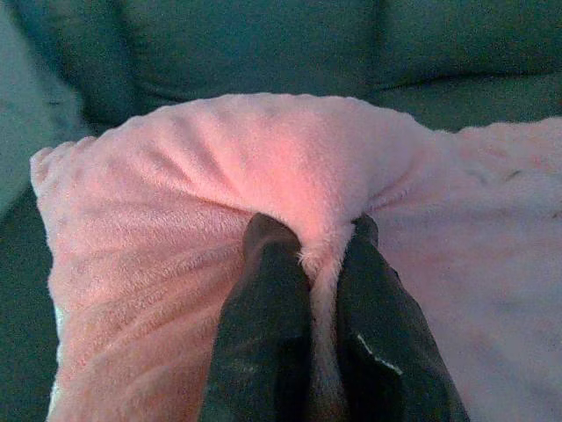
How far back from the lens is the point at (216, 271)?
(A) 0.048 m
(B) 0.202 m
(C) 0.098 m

C

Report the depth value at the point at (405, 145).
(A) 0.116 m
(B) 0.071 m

A

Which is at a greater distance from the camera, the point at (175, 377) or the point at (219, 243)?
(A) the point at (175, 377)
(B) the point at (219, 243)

B

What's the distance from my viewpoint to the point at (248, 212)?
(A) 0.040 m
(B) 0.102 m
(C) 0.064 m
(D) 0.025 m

B

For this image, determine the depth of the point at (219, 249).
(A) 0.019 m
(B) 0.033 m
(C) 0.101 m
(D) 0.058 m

C

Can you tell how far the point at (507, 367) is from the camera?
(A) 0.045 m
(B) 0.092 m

B

